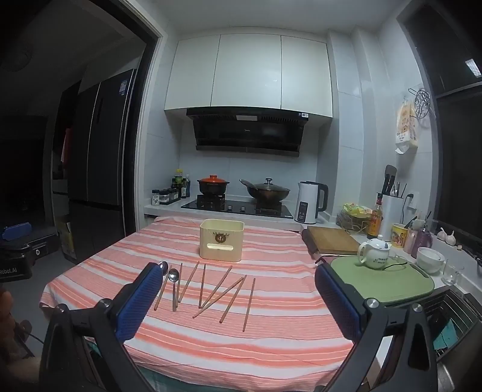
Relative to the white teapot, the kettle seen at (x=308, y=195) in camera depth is farther.
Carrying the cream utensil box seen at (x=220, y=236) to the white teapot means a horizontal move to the right in the frame.
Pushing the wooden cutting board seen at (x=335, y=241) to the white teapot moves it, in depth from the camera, closer
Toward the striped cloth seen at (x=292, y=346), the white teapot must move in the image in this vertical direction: down.
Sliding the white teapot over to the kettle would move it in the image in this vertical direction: up.
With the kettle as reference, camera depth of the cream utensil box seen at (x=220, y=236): closer.
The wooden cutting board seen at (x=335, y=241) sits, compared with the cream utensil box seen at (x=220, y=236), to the right in the photo.
